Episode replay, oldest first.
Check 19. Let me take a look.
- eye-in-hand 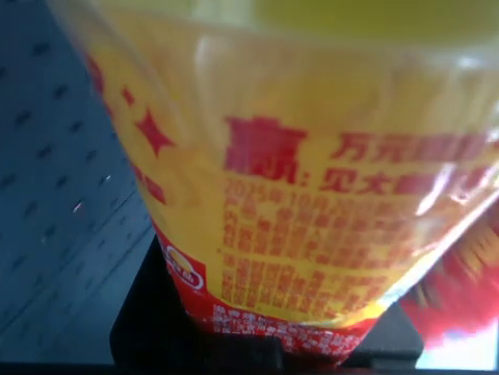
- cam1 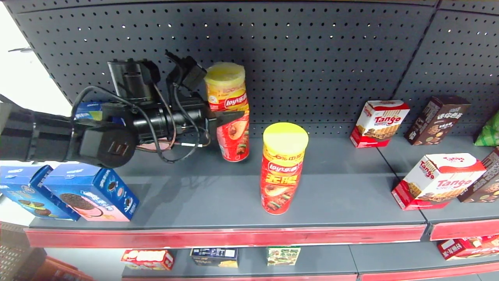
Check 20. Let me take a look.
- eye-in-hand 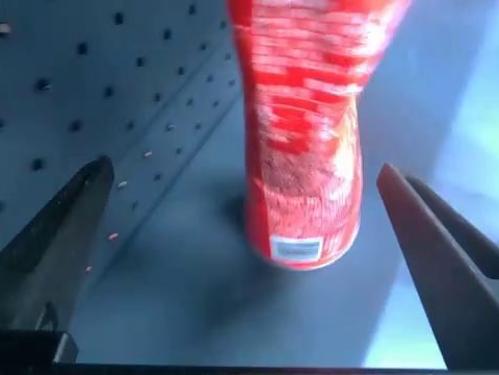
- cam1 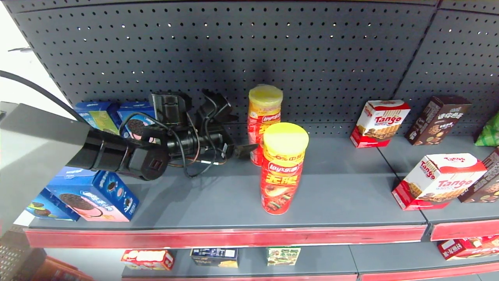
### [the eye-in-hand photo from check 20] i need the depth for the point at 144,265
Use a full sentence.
Measured from the camera, the point at 144,265 is 220 millimetres away.

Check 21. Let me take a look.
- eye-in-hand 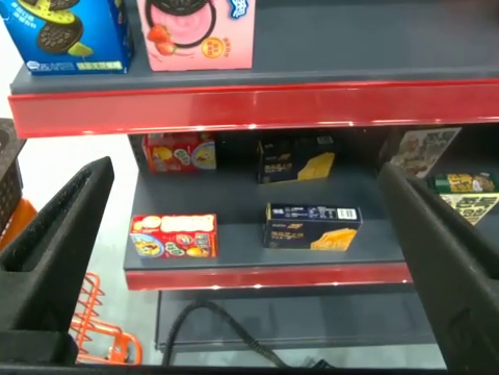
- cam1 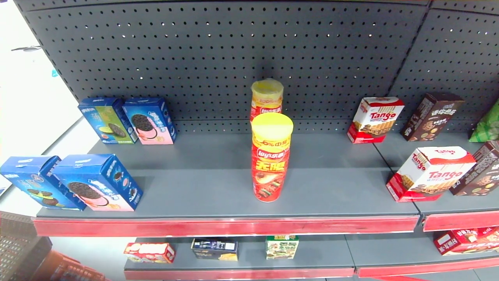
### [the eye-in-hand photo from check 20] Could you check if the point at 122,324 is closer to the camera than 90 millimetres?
no

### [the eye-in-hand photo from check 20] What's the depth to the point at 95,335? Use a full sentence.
The camera depth at the point at 95,335 is 197 millimetres.

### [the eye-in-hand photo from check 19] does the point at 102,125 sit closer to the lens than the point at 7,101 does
no

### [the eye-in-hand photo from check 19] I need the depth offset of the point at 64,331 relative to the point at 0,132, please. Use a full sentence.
Compared with the point at 0,132, the point at 64,331 is farther from the lens by 104 millimetres.

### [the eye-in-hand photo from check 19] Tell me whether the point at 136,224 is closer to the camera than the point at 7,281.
no

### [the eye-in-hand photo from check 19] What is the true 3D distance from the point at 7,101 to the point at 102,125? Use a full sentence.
Going straight from the point at 7,101 to the point at 102,125 covers 64 millimetres.

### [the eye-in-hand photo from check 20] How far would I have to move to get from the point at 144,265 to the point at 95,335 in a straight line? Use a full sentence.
From the point at 144,265 to the point at 95,335 it is 50 millimetres.

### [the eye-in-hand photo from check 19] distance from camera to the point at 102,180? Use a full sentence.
The distance between the lens and the point at 102,180 is 235 millimetres.

